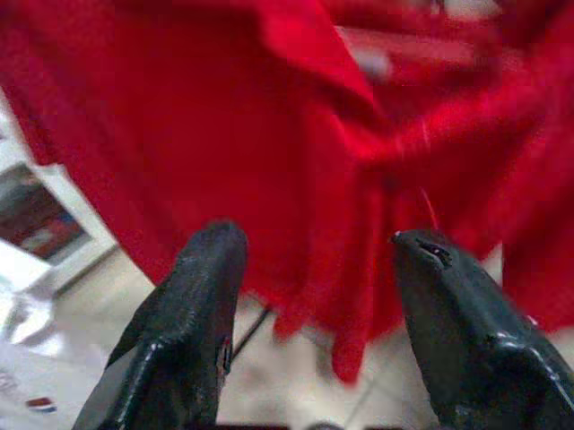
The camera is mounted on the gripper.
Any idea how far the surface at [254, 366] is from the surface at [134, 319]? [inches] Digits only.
31.7
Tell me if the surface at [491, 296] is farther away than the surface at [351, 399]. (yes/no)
no
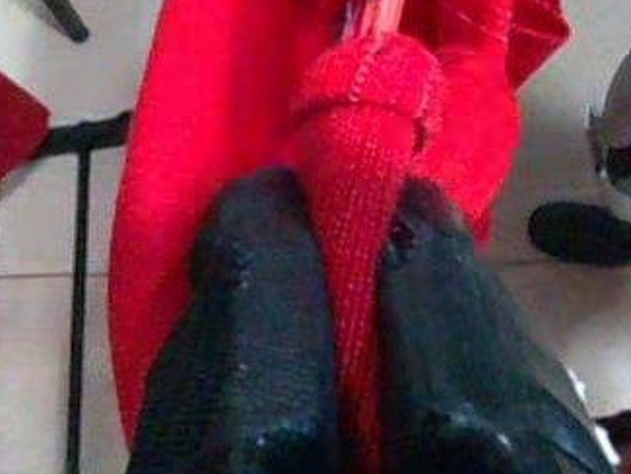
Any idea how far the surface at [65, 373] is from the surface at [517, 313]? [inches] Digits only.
34.3
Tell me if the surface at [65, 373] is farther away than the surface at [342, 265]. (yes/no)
yes
